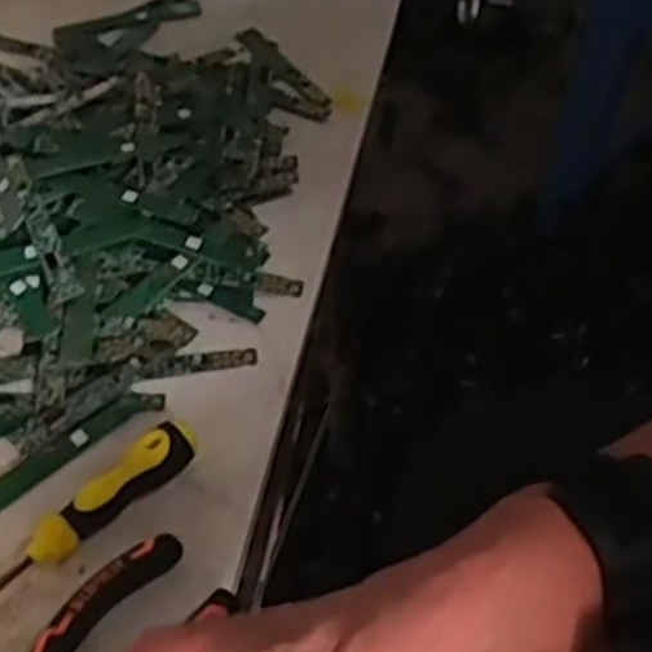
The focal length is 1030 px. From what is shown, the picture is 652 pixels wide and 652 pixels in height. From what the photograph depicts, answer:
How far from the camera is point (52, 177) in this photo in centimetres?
53.5

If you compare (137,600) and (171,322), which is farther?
(171,322)

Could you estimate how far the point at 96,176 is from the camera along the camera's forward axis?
540 millimetres

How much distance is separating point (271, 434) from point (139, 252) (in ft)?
0.39

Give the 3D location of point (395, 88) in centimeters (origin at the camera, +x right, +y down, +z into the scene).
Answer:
(7.8, -26.9, 120.7)

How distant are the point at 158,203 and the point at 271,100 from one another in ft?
0.39

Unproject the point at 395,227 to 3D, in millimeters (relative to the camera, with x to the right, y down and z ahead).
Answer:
(73, -104, 1111)

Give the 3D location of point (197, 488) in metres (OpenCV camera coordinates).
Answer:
(-0.057, 0.072, 0.448)

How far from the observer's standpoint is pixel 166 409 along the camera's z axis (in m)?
0.47

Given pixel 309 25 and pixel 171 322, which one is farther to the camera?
pixel 309 25

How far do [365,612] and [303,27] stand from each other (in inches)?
18.52

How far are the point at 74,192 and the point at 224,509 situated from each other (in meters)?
0.19

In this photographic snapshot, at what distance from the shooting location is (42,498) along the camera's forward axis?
443mm

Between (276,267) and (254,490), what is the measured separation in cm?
13.5

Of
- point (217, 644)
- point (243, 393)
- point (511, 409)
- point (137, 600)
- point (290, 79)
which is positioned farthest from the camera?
point (511, 409)

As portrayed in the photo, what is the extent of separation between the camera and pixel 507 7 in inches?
47.20

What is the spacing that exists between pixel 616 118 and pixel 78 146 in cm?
77.2

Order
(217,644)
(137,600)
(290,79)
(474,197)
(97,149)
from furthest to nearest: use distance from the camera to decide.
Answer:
(474,197), (290,79), (97,149), (137,600), (217,644)

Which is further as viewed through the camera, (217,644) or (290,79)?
(290,79)

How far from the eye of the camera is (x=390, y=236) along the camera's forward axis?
1104 mm

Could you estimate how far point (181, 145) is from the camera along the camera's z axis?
55.6 cm

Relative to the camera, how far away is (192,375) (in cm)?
49.1

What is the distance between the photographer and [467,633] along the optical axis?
0.29 m
